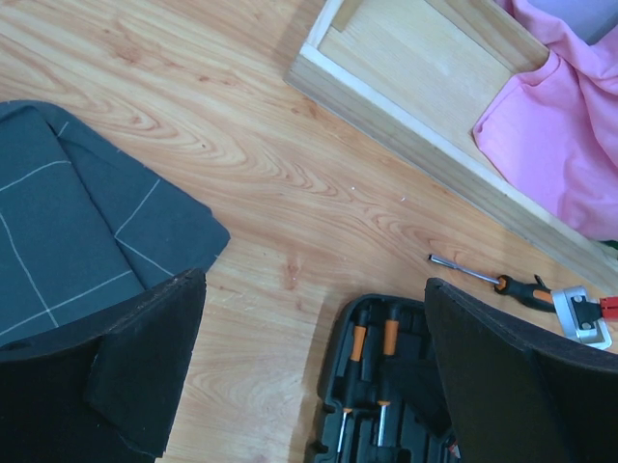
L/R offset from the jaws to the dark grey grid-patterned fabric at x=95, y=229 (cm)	left 17.4
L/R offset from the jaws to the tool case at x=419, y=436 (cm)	right 10.3
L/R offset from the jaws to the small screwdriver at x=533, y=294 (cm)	right 26.0
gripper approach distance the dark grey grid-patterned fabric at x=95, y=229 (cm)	10.6
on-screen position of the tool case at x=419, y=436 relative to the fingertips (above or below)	below
